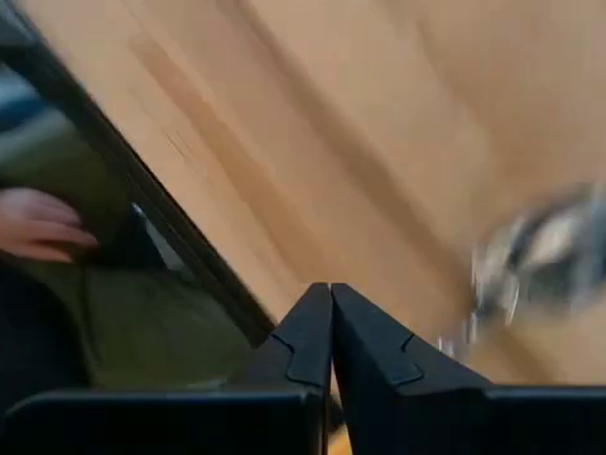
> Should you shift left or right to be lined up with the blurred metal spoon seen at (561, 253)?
right
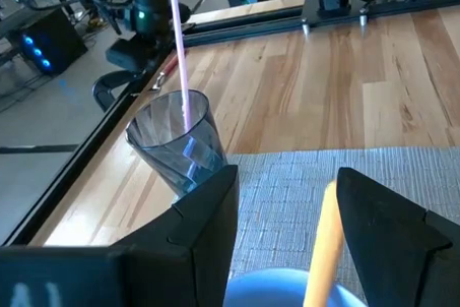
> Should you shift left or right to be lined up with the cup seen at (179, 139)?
left
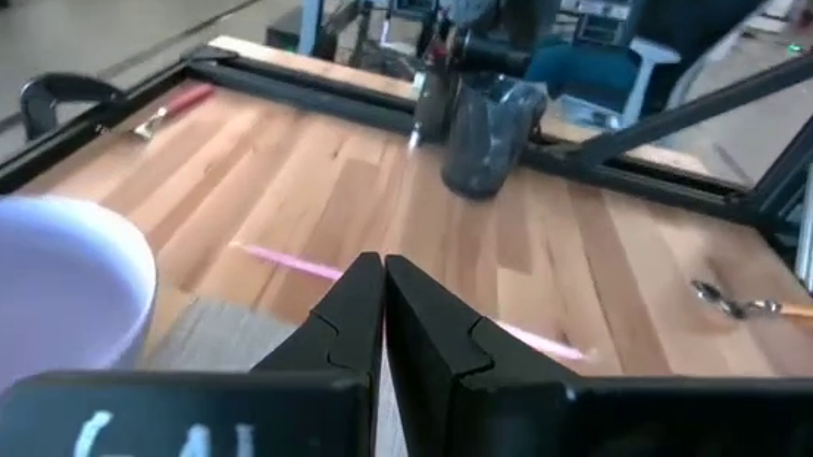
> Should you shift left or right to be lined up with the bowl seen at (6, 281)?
left
